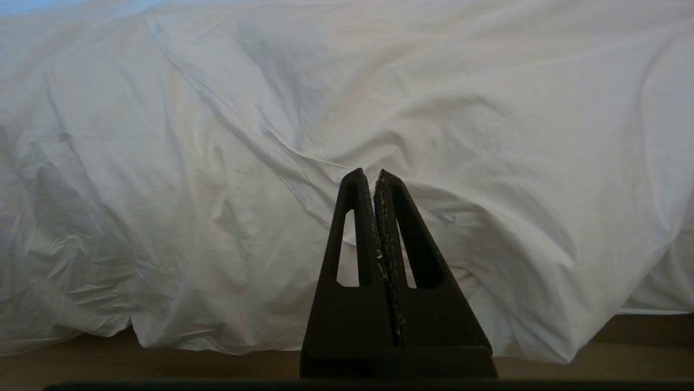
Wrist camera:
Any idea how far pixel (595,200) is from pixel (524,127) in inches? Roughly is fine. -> 4
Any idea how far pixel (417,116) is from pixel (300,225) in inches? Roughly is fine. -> 7
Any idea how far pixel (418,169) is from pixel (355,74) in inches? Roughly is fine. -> 5
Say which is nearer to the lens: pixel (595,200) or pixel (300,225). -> pixel (595,200)
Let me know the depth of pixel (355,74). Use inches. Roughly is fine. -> 15
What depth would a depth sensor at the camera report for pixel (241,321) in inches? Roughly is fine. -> 18
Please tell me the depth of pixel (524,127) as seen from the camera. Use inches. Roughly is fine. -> 13
